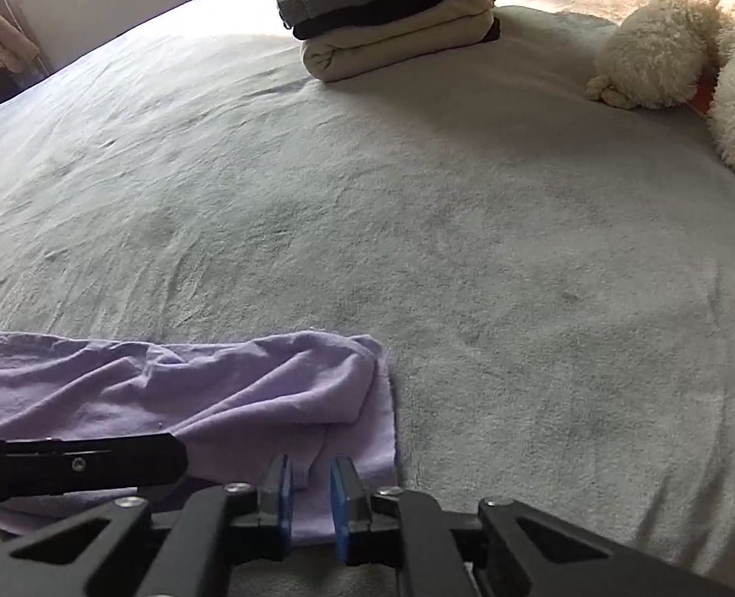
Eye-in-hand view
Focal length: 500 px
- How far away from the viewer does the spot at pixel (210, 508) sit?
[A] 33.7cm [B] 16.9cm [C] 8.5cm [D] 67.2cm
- C
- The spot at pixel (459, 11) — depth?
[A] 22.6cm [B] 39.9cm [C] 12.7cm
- B
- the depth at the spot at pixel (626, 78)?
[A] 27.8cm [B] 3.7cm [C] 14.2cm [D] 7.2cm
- A
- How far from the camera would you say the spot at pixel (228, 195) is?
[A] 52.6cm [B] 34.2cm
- B
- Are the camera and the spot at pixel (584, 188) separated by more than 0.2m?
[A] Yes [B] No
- A
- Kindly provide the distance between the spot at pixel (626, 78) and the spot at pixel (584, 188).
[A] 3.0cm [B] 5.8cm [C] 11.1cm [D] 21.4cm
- C
